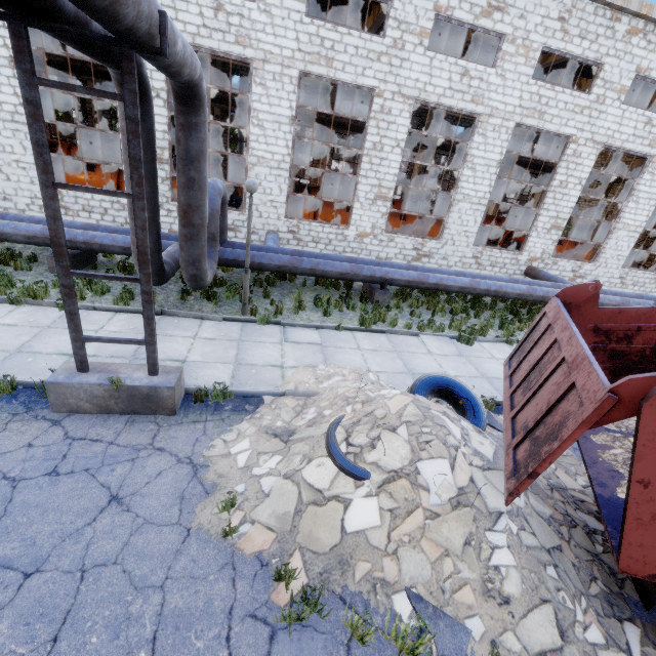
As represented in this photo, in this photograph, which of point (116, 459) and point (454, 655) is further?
point (116, 459)

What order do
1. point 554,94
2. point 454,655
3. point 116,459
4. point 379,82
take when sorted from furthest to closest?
point 554,94
point 379,82
point 116,459
point 454,655

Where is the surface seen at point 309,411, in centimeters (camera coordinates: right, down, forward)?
(-33, 145, 571)

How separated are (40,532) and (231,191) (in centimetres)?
1874

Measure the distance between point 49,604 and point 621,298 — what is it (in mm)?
17902

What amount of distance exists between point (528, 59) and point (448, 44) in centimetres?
704

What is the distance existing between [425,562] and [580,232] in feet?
132

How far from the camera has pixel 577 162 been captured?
14695 millimetres

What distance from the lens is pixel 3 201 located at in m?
12.2

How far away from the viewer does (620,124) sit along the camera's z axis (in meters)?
14.2

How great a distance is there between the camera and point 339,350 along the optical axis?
26.9 ft

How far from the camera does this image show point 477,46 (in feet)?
57.8

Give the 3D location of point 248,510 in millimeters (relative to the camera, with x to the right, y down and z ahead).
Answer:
(-984, 2266, 4062)

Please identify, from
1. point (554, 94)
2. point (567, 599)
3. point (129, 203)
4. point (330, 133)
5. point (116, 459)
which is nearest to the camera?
point (567, 599)

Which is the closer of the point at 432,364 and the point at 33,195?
the point at 432,364

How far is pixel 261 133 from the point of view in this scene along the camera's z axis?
12438mm

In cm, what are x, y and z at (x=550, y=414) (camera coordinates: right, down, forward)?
(215, 83, 316)

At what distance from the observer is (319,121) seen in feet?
89.7

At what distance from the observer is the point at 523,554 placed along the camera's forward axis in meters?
3.73

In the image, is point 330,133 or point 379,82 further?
point 330,133

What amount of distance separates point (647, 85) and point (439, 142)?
1358 centimetres

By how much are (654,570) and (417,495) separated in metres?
2.01

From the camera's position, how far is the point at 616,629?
3537 millimetres
